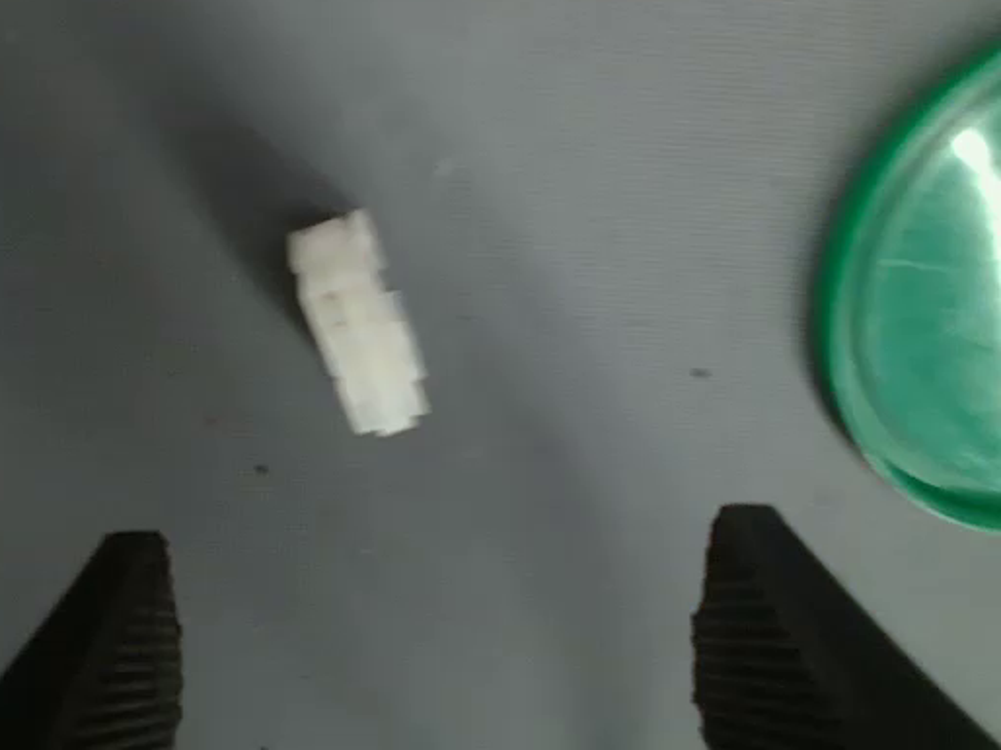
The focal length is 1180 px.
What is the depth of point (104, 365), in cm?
18.5
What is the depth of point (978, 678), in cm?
21.9
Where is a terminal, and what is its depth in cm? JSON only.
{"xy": [361, 322], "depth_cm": 16.5}
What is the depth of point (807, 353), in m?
0.193
